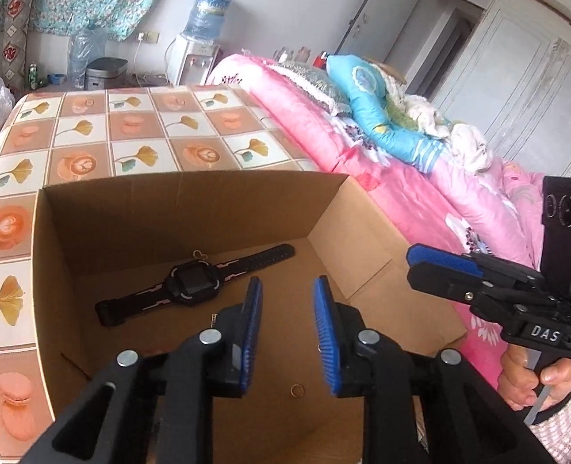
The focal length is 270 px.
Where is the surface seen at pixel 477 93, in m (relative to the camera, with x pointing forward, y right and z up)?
(1.822, 1.796, 1.262)

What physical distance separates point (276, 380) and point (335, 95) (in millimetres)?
690

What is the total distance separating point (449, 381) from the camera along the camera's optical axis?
5.8 centimetres

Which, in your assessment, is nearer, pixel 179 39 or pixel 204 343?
pixel 204 343

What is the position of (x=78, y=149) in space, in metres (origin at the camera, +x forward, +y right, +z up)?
(0.291, -0.292, 0.113)

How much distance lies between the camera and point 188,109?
470 mm

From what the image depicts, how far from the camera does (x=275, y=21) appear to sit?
167.0 cm

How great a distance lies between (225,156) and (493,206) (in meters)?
0.67

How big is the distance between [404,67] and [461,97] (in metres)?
0.98

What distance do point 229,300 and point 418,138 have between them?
66.6 centimetres

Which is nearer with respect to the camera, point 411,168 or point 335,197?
point 335,197

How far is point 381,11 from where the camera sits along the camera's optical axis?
1.88 m

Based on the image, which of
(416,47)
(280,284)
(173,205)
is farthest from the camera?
(416,47)

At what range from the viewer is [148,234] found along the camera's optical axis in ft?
0.68

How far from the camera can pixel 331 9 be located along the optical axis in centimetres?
173.8

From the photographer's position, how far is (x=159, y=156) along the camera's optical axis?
0.35 metres

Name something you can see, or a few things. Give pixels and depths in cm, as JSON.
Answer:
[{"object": "cardboard box", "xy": [196, 206], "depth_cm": 21.5}, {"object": "smartwatch", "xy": [194, 282], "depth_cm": 23.3}]

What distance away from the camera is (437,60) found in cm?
242.5
